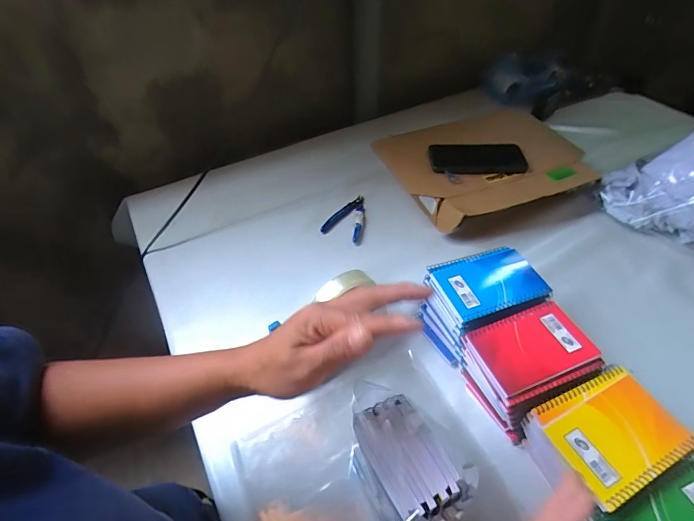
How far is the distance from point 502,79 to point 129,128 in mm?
859

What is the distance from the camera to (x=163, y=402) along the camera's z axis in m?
0.30

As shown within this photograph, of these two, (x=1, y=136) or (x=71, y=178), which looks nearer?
(x=1, y=136)

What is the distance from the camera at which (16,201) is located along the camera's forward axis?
727 mm

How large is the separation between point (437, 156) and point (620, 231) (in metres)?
0.34

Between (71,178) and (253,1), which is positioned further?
(71,178)

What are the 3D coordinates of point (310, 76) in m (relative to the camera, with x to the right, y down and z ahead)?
(-0.087, -0.445, 0.924)

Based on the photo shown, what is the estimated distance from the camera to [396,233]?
0.69 meters

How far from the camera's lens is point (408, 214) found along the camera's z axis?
696 mm

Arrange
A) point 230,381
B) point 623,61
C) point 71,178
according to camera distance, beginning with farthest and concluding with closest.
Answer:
1. point 623,61
2. point 71,178
3. point 230,381

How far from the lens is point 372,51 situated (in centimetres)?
94.0

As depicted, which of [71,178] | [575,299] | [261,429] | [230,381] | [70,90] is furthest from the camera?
[71,178]

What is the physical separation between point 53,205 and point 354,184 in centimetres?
59.8

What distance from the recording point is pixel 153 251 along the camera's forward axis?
0.66m

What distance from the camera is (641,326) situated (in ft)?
1.92

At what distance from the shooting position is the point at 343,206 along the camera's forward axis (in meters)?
0.71

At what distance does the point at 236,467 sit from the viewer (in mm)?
439

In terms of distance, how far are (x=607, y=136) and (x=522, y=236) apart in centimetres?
45.0

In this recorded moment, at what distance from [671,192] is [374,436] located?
2.075ft

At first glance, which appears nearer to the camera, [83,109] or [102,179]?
[83,109]

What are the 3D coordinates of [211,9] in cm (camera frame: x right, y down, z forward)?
(-24.0, -44.6, 67.9)

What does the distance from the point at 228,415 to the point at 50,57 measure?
658mm

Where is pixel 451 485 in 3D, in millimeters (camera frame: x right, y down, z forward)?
(84, 180, 307)
